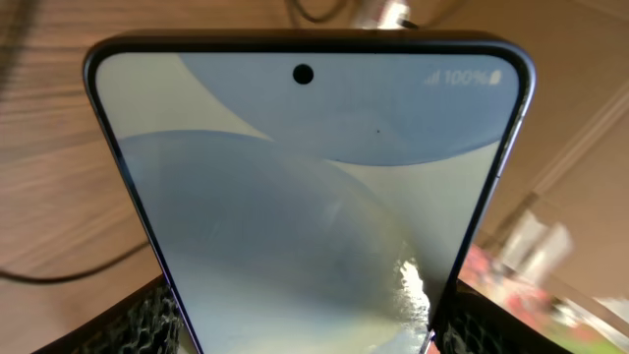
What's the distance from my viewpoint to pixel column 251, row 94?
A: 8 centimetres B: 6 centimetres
B
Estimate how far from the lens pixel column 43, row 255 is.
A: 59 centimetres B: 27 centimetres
B
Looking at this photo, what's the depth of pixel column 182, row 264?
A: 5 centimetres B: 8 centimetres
B
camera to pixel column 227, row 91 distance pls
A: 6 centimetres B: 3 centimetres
A
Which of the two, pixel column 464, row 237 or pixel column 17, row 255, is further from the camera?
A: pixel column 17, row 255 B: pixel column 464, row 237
A
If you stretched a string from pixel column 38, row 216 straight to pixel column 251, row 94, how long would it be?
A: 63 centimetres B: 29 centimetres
B
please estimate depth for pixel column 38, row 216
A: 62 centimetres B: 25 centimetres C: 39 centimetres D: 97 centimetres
B
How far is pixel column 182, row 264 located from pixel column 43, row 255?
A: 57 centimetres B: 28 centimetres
B
